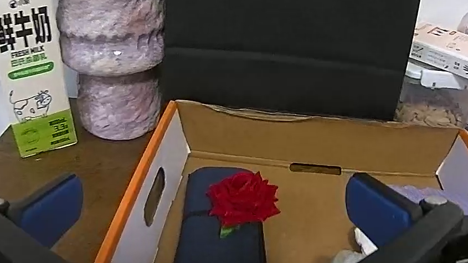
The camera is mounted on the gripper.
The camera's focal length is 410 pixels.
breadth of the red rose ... 5.9 centimeters
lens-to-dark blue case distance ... 30.2 centimeters
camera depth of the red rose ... 31.9 centimeters
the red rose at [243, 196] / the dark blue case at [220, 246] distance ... 4.4 centimeters
